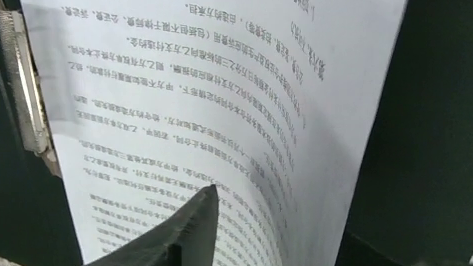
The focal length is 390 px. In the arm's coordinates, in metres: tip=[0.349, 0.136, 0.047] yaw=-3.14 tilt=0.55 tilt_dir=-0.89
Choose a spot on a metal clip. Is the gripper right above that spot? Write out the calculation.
Metal clip: at (12, 29)
Where the gripper would land: (274, 173)
Error right in the picture: about -0.129 m
Error up in the picture: about 0.055 m
Picture right, in the arm's axes = (cos(yaw), sin(yaw)) = (cos(-3.14), sin(-3.14)) = (-1.000, -0.002)
Picture up, in the arm's axes = (-sin(yaw), cos(yaw)) = (0.002, -1.000)
Move = error right * picture right + error up * picture up = -0.129 * (-1.000, -0.002) + 0.055 * (0.002, -1.000) = (0.129, -0.055) m
New position = tip + move = (0.349, 0.136) + (0.129, -0.055) = (0.478, 0.081) m
Length of the move = sqrt(0.129^2 + (-0.055)^2) = 0.140 m
Lined up (within 0.02 m)? 0.140 >= 0.02, so no
